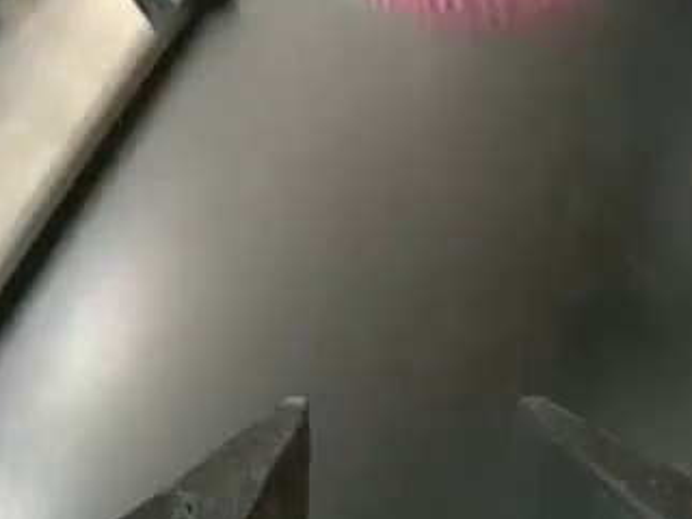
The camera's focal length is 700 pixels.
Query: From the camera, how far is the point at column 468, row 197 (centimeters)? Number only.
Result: 38.5
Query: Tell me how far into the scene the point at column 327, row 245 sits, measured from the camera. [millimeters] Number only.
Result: 406
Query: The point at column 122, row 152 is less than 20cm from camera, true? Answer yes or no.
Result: No
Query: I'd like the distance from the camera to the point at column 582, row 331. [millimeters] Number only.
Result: 323
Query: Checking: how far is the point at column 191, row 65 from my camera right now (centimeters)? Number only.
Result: 54.4
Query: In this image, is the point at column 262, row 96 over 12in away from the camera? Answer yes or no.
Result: Yes
